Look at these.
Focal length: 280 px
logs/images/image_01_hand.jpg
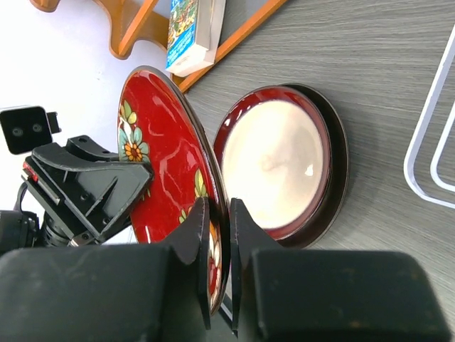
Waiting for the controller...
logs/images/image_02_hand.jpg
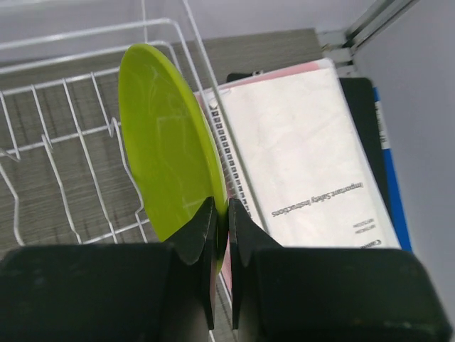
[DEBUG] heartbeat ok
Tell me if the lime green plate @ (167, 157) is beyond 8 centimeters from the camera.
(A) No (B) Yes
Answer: B
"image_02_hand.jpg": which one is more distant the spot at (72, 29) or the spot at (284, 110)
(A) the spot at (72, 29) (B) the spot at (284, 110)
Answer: B
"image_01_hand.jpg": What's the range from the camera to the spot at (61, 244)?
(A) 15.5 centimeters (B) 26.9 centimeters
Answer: B
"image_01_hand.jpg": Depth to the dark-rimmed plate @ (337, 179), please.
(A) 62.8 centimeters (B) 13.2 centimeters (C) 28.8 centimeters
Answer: C
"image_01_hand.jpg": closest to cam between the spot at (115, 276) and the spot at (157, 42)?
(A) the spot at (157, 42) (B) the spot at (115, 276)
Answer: B
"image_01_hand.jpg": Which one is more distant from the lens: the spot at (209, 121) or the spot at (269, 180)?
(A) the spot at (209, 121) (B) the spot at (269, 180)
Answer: A
